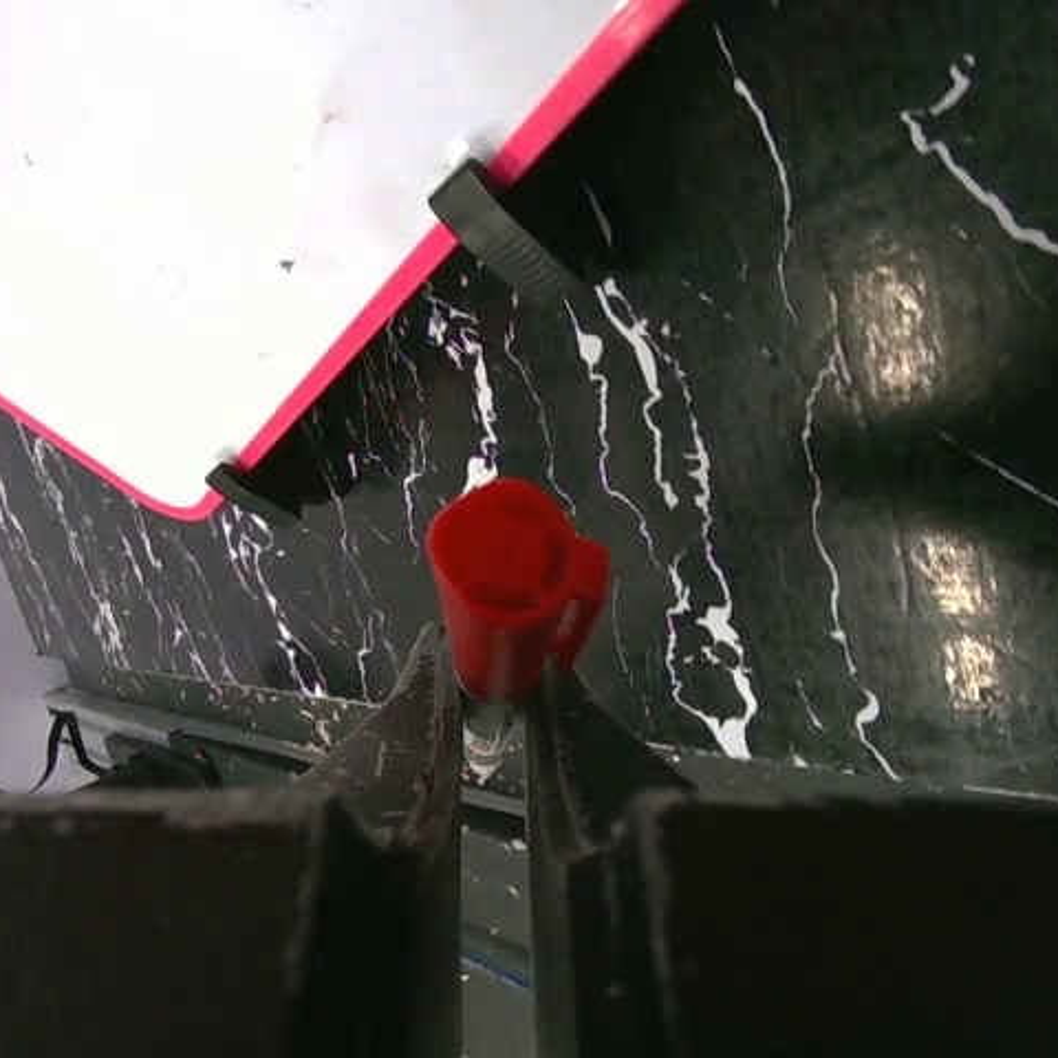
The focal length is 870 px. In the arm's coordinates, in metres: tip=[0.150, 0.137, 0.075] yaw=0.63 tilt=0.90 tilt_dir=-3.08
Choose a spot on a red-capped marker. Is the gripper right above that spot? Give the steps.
Red-capped marker: at (516, 585)
Where the gripper would land: (719, 540)
Offset right in the image ≈ 0.041 m (measured in the arm's xy plane; from this camera angle, the point appears left of the landing spot)
Offset up in the image ≈ 0.041 m (measured in the arm's xy plane; from this camera angle, the point appears below the landing spot)
Image right, in the arm's axes = (cos(yaw), sin(yaw)) = (cos(0.63), sin(0.63)) = (0.808, 0.589)
Image up, in the arm's axes = (-sin(yaw), cos(yaw)) = (-0.589, 0.808)
Move = offset right × image right + offset up × image up = 0.041 × (0.808, 0.589) + 0.041 × (-0.589, 0.808) = (0.009, 0.057) m
New position = tip + move = (0.150, 0.137) + (0.009, 0.057) = (0.159, 0.194) m
Distance to move = √(0.009² + 0.057²) = 0.058 m
Lined up (within 0.02 m)? 0.058 ≥ 0.02, so no
